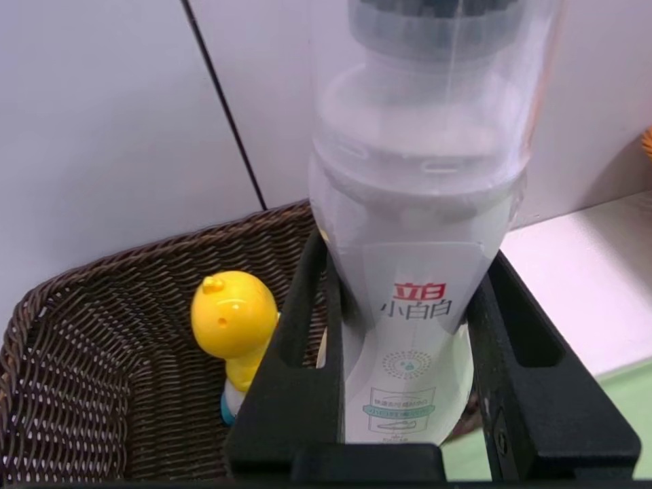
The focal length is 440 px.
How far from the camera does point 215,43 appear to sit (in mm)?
258

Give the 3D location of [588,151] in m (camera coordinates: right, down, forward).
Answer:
(0.236, -0.083, 0.372)

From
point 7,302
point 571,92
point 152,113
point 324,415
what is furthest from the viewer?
point 7,302

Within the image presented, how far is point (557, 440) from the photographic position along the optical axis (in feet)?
0.277

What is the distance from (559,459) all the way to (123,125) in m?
0.288

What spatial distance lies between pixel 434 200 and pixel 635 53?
1.063ft

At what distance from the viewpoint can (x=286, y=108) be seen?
292 mm

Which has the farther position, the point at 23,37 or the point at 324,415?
the point at 23,37

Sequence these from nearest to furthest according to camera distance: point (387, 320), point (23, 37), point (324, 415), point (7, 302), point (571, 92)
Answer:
1. point (324, 415)
2. point (387, 320)
3. point (23, 37)
4. point (571, 92)
5. point (7, 302)

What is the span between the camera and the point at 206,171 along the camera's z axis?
0.314 meters

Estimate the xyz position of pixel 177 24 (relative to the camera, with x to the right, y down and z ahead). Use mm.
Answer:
(-81, -121, 248)

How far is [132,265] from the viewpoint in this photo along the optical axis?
13.27 inches

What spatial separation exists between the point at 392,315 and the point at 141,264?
260mm

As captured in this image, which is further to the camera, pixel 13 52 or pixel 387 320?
pixel 13 52

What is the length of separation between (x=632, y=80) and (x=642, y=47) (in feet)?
0.087

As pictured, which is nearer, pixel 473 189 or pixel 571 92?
pixel 473 189

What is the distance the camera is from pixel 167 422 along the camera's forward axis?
346 mm

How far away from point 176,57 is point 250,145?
0.071 metres

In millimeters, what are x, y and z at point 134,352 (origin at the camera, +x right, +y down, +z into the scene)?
(-159, 91, 379)

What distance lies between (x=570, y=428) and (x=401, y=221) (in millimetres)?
60

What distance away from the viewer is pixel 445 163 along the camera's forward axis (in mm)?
102

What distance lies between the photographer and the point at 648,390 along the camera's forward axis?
295 millimetres

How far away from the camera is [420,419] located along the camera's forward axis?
15.8 cm
